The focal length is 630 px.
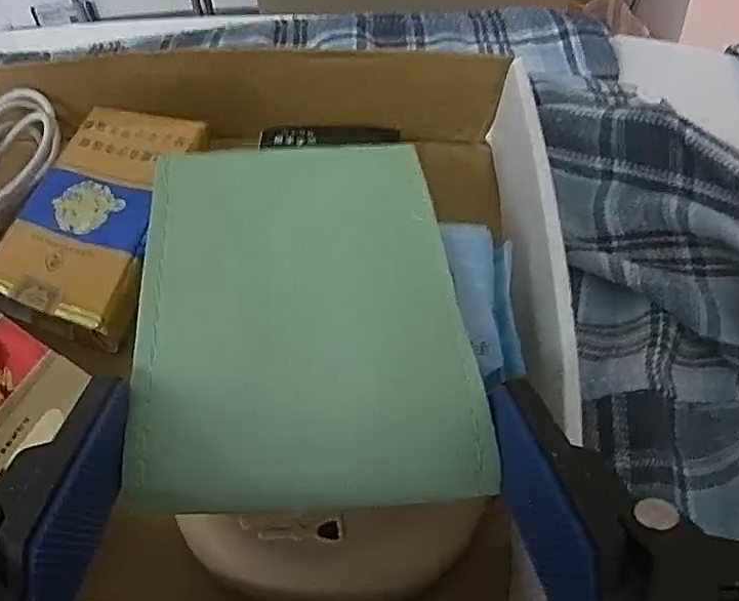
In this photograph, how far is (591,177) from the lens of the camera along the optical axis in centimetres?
21.4

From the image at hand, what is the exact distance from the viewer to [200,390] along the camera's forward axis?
117mm

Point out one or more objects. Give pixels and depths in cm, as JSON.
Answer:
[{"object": "blue cloth", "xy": [478, 287], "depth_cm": 14.9}, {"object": "box", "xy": [534, 256], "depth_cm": 16.9}]

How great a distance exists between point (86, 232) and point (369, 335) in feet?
0.376

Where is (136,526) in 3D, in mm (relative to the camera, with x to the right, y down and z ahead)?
(-61, 63, 155)

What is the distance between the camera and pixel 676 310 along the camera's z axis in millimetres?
182

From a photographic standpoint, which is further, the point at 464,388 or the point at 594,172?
the point at 594,172

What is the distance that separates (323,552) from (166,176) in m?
0.095

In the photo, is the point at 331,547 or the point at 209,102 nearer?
the point at 331,547

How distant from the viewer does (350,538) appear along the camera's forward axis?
0.142 metres

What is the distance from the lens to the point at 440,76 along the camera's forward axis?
8.09 inches

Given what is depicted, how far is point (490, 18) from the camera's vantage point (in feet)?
0.934

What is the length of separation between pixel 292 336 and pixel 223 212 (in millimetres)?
33

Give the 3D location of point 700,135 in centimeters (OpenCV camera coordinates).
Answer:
(11.2, -5.1, 18.4)

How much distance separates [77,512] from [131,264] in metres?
0.116

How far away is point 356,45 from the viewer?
0.881ft

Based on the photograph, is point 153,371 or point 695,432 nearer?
point 153,371

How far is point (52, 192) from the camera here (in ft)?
0.642
